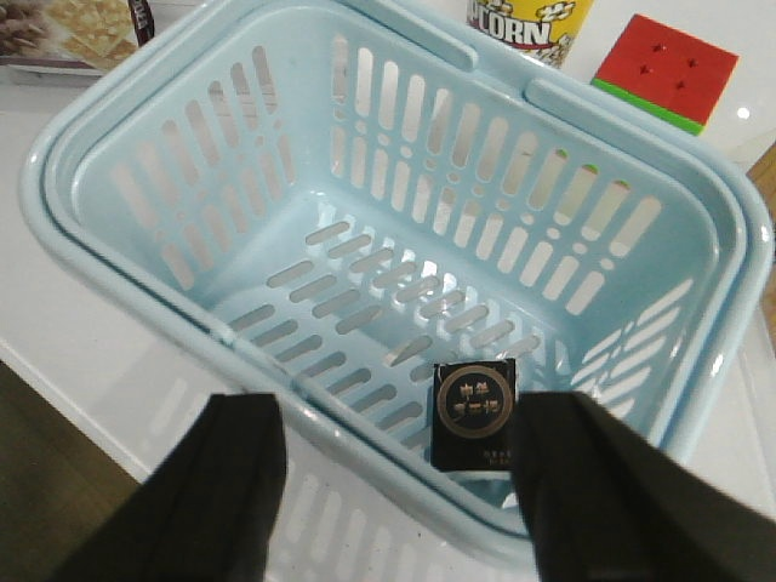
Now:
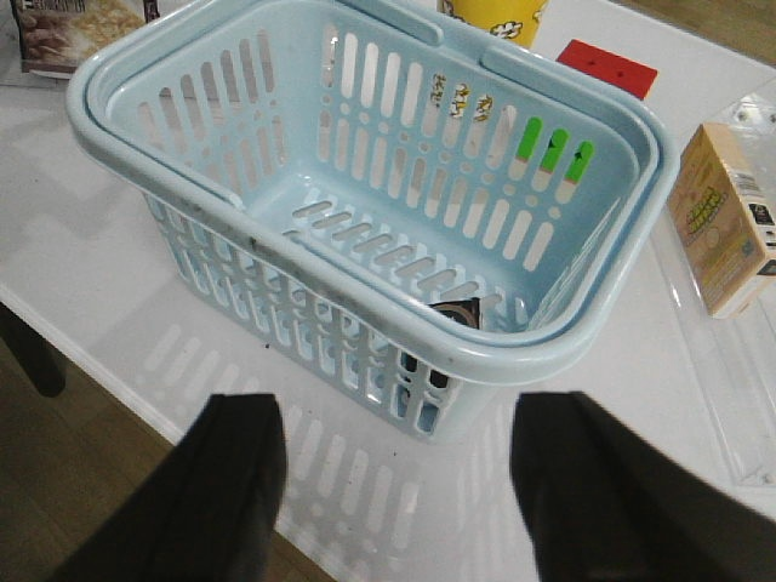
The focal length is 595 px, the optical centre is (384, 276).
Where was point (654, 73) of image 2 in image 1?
[734, 59]
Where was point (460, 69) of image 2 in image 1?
[498, 101]
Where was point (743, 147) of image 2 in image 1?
out of view
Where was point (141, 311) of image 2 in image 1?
[142, 363]
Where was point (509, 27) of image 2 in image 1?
[559, 7]
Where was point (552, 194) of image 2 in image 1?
[605, 245]
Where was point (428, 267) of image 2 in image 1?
[457, 303]
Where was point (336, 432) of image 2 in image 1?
[355, 507]
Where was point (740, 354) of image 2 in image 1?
out of view
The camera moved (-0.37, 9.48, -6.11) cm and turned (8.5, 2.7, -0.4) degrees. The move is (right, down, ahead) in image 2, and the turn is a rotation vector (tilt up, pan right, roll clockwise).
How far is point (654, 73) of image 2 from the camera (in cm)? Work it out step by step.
Match in image 1: (734, 59)
Lens distortion: small
Without the rotation = (734, 59) rotated by (-8.5, -2.7, 0.4) degrees = (685, 161)
Shift in y = 161 - 73 = 88 px
Pixels from centre = 161 - 276 = -115 px
Depth = (focal length × move down - pixels from centre × move ahead) / shift = (595 × 9.48 - (-115) × (-6.11)) / 88 = (5640.6 - 702.65) / 88 = 4937.95 / 88 = 56.1 cm
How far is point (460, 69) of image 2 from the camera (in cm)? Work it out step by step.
Match in image 1: (498, 101)
Lens distortion: small
Without the rotation = (498, 101) rotated by (-8.5, -2.7, 0.4) degrees = (467, 195)
Shift in y = 195 - 69 = 126 px
Pixels from centre = 195 - 276 = -81 px
Depth = (focal length × move down - pixels from centre × move ahead) / shift = (595 × 9.48 - (-81) × (-6.11)) / 126 = (5640.6 - 494.91) / 126 = 5145.69 / 126 = 40.8 cm
